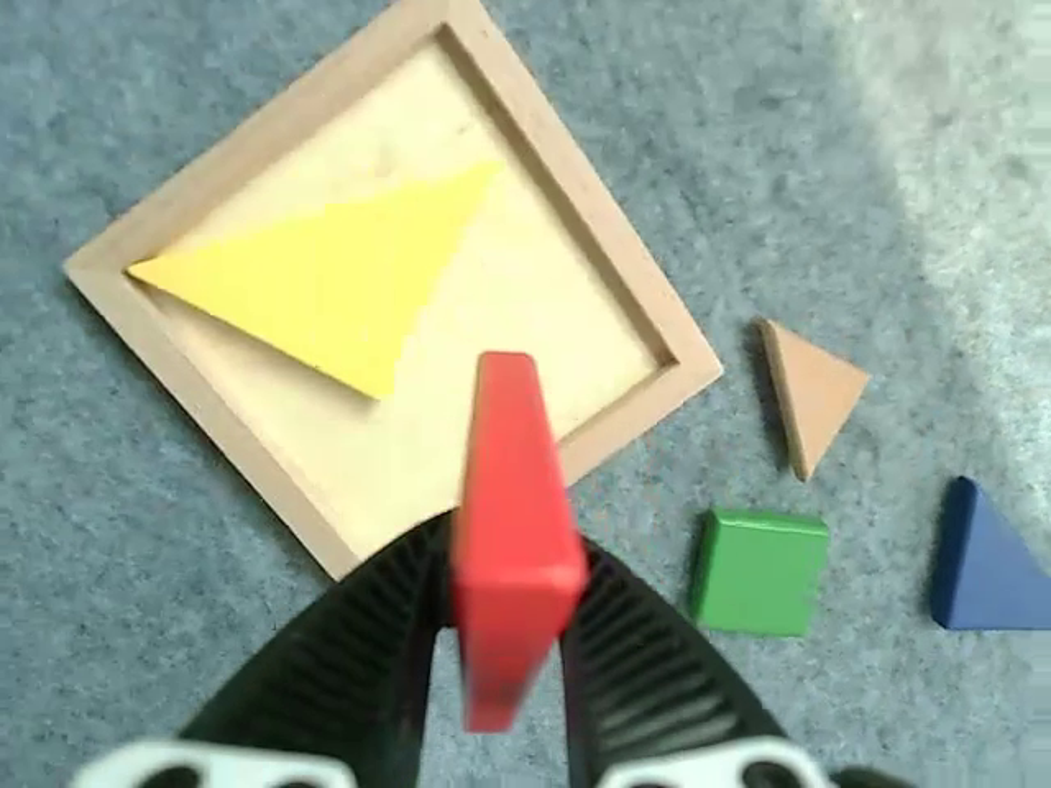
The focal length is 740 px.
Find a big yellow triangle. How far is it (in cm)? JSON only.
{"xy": [330, 286], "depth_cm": 18.8}
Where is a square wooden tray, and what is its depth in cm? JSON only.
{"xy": [429, 94], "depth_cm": 18.6}
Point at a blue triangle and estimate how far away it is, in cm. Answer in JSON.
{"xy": [991, 583], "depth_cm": 22.7}
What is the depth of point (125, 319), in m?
0.19
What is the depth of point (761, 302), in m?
0.21
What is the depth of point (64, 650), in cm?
21.2
